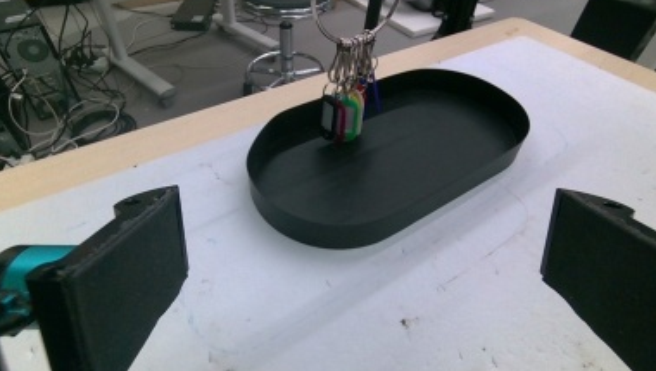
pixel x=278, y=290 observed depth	10.3 inches.
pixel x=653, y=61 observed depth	65.6 inches.
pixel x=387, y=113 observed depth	16.4 inches.
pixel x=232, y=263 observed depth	10.9 inches.
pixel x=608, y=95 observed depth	18.6 inches.
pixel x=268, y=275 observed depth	10.6 inches.
